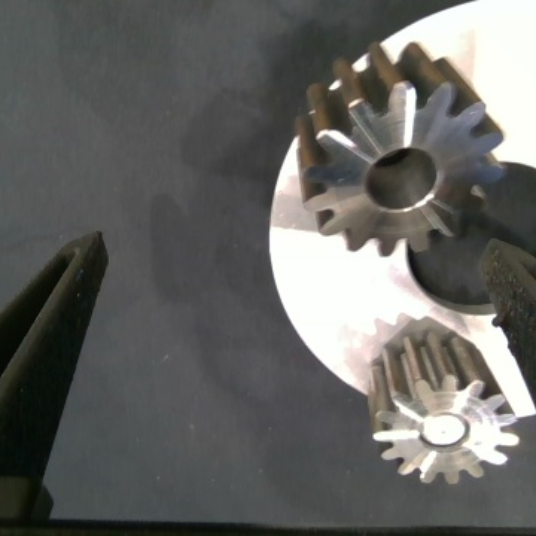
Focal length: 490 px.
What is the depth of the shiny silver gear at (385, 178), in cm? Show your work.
Physical size ≈ 3.3 cm
Edges: (328, 211), (474, 127)
Apparent size = √((474 - 328)² + (211 - 127)²) = 168 px
Distance from the camera = focal length · physical size / apparent size = 490 · 3.3 / 168 = 9.6 cm
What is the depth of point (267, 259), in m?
0.17
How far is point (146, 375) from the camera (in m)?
0.20
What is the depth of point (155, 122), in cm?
15.6
